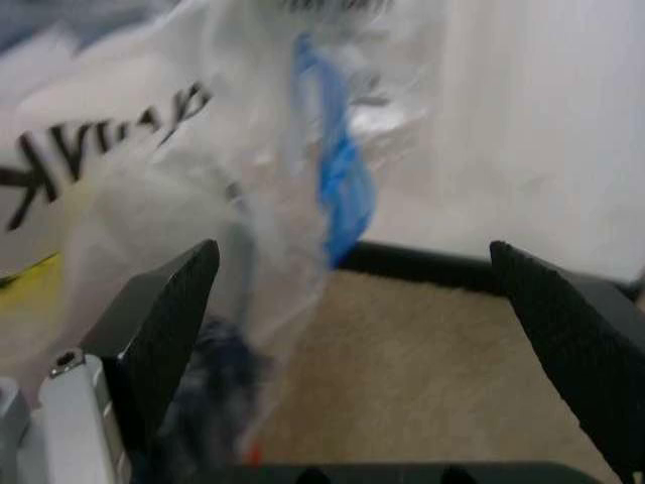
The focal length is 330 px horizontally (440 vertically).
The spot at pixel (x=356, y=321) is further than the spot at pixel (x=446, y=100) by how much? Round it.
10 centimetres

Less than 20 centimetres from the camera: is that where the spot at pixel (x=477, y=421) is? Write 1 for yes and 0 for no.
0

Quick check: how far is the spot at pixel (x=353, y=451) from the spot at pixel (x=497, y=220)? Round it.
30 centimetres

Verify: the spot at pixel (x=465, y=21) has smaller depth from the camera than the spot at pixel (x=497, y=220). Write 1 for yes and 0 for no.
1

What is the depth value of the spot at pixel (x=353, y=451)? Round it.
38 centimetres

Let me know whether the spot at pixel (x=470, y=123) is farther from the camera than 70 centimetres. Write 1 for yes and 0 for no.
0

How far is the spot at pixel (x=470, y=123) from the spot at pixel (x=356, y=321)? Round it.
26 centimetres

